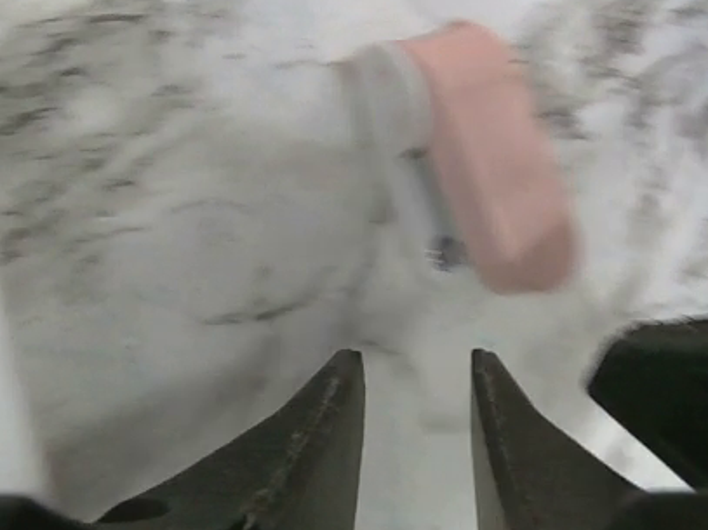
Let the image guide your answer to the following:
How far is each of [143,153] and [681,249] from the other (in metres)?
0.183

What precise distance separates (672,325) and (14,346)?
0.122 meters

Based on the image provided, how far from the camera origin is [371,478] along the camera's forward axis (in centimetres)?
19.9

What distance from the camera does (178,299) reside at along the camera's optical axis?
169 millimetres

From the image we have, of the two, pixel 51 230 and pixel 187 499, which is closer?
pixel 187 499

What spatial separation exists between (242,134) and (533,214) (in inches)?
2.65

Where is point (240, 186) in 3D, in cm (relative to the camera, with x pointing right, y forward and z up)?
(-2.5, 17.3, 1.7)

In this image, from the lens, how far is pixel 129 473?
0.168 metres

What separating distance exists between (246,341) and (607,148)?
0.420ft

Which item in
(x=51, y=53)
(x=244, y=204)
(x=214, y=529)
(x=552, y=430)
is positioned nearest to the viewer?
(x=214, y=529)

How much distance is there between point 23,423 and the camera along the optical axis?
154 mm

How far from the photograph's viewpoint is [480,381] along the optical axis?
0.123m

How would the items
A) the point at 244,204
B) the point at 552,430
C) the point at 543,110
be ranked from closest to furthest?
the point at 552,430 < the point at 244,204 < the point at 543,110

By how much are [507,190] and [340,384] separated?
6.6 centimetres

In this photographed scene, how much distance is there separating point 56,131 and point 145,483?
0.250 ft

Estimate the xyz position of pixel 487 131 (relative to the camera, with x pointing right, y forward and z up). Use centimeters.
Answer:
(3.0, 16.3, 2.9)

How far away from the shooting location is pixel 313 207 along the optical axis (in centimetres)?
18.2

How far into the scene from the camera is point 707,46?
249 mm

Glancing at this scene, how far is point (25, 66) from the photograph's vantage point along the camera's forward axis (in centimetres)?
15.1

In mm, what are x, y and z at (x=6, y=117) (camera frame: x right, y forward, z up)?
(-64, 150, 28)

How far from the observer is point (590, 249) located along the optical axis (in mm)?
230

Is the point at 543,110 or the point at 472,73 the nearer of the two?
the point at 472,73

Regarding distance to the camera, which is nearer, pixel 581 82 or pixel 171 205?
pixel 171 205
